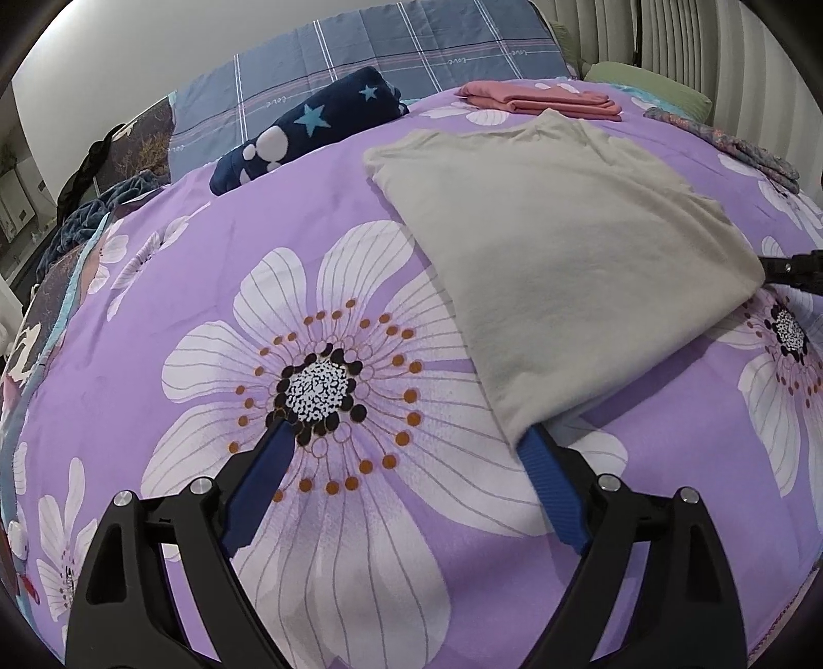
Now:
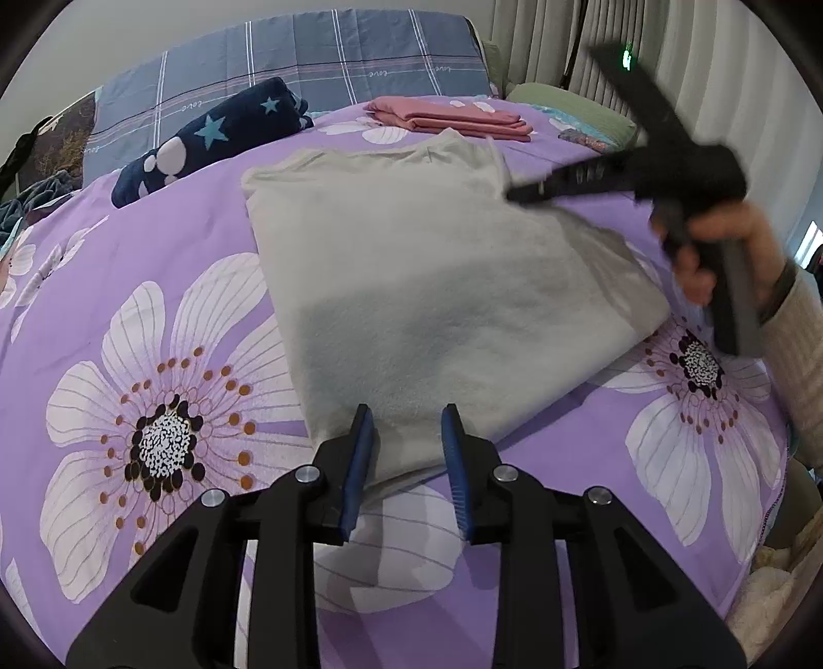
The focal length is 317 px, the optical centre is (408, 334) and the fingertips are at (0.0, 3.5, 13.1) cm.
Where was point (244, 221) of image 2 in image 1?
[372, 194]
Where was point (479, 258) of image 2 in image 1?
[603, 219]
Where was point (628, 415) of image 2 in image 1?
[738, 365]
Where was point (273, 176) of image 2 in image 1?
[394, 154]
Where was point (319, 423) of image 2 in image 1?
[482, 361]
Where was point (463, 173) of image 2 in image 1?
[574, 148]
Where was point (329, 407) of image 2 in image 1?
[491, 346]
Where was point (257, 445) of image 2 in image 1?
[425, 382]
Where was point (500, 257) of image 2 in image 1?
[621, 219]
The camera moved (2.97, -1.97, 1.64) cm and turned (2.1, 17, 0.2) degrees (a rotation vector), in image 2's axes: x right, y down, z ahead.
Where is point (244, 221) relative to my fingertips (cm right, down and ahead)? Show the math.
Same point in image 1: (372, 194)
Lens distortion: too large to triangulate
Depth by eye: about 21.3 cm
Right of the camera: about -12.8 cm
Down from the camera: about -8.9 cm
Offset = (right, down, depth) - fingertips = (-12.8, -8.9, 21.3) - (0.0, 3.5, 13.1) = (-12.8, -12.4, 8.2) cm
If I closed now, would that point be between the fingertips? no
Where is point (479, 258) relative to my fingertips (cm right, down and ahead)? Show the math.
Same point in image 1: (603, 219)
Lens distortion: too large to triangulate
Depth by eye: about 16.4 cm
Right of the camera: about 3.8 cm
Down from the camera: about -4.1 cm
Offset = (right, down, depth) - fingertips = (3.8, -4.1, 16.4) - (0.0, 3.5, 13.1) = (3.8, -7.6, 3.3) cm
If I closed now, would that point be between the fingertips? no
